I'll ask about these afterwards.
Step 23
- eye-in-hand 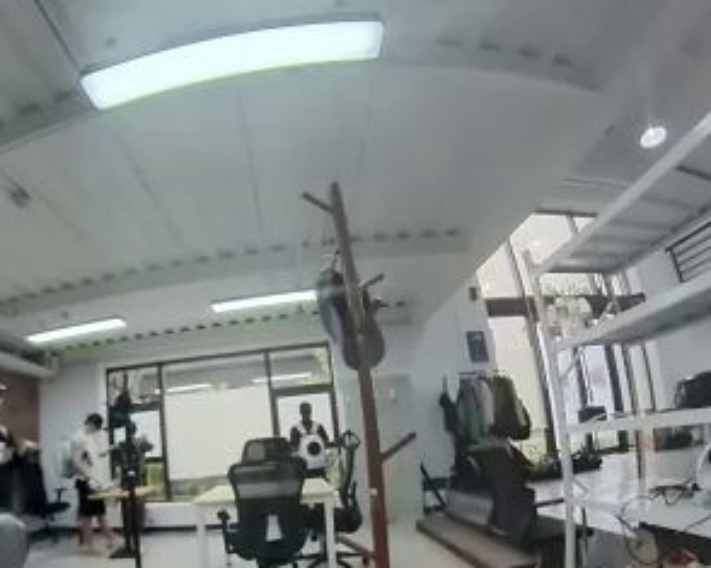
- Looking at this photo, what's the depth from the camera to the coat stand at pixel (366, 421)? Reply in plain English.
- The camera is 0.72 m from the coat stand at pixel (366, 421).
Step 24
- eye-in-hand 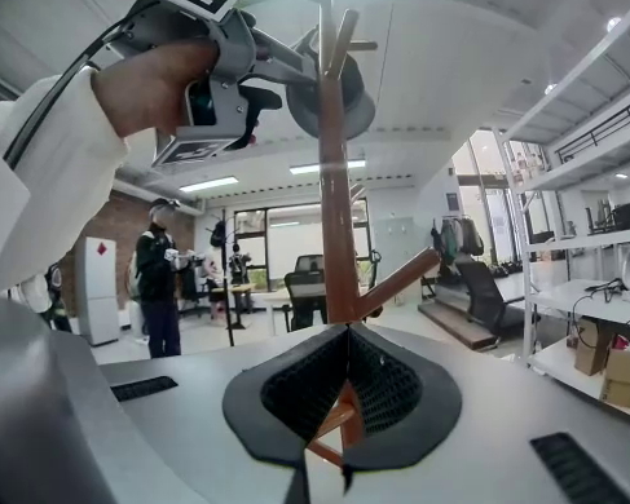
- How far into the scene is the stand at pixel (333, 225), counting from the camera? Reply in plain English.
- Estimated at 0.18 m.
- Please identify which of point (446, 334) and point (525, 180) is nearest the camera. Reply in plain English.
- Point (525, 180) sits closer.
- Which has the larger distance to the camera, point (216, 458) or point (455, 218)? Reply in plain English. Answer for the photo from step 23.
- Farther: point (216, 458)
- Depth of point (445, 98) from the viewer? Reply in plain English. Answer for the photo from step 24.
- About 1.51 m from the camera.
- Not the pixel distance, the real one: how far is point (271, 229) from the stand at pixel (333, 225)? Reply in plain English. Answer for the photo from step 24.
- approx 4.67 m
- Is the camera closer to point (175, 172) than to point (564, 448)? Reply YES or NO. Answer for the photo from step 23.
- NO
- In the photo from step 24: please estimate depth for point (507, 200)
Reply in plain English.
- Estimated at 3.39 m.
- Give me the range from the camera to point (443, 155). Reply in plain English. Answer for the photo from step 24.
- Its depth is about 2.53 m.
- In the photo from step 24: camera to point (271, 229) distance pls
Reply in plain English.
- Roughly 4.69 m.
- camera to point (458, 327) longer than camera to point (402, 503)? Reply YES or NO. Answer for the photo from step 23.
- YES
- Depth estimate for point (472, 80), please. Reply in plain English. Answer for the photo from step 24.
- About 1.15 m from the camera.
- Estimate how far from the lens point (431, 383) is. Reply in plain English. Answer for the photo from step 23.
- I'd estimate 4.64 m.
